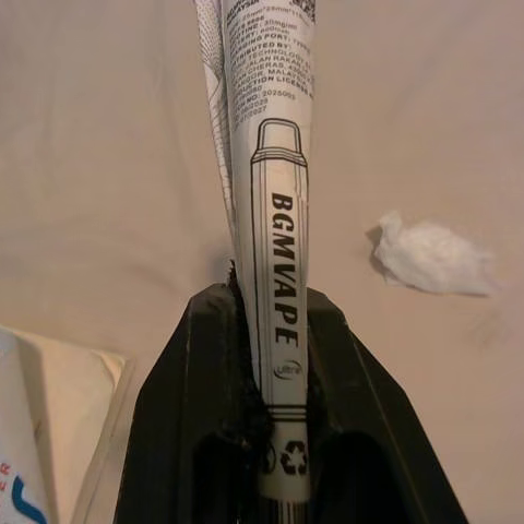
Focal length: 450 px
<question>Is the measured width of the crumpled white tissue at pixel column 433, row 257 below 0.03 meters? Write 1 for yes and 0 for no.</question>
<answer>0</answer>
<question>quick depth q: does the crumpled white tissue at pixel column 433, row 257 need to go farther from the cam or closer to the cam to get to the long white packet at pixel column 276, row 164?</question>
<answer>Closer</answer>
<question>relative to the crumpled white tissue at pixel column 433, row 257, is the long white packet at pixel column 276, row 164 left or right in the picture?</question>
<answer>Left</answer>
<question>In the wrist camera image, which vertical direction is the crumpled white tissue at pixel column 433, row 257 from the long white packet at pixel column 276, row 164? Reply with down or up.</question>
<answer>Down</answer>
